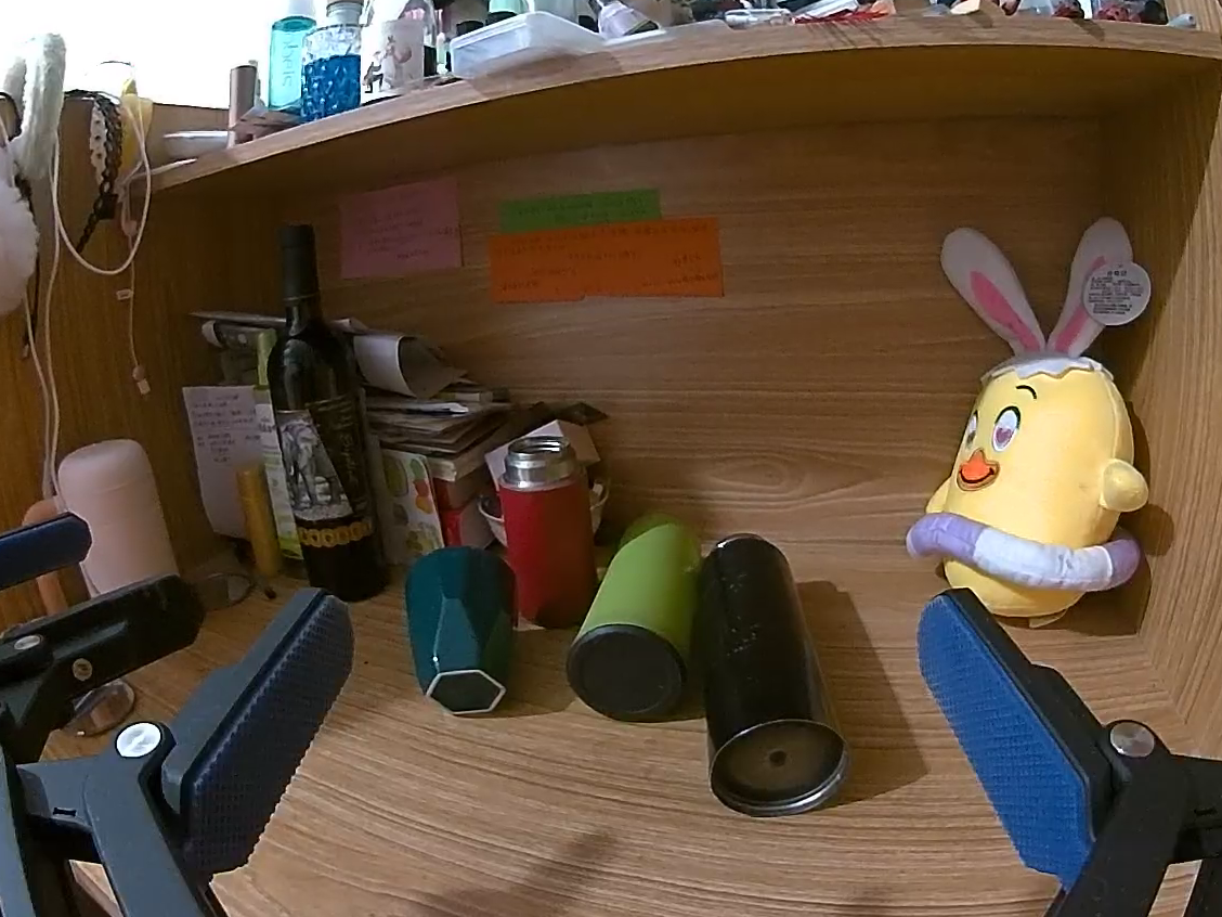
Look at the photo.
Which horizontal direction in the camera image points from the black cup at x=762, y=670 toward the dark teal faceted cup at x=460, y=627: right or left?
left

Starting at the black cup at x=762, y=670 and applying the offset to the red flask twice, on which side of the red flask do you land, left or right?
left

In a nearest-first ordering of the red flask and the black cup at x=762, y=670 by distance from the camera, would placing the black cup at x=762, y=670 second be correct or wrong?
wrong

If a depth image from this camera shows near things brighter, would the black cup at x=762, y=670 appear darker than the red flask?
no

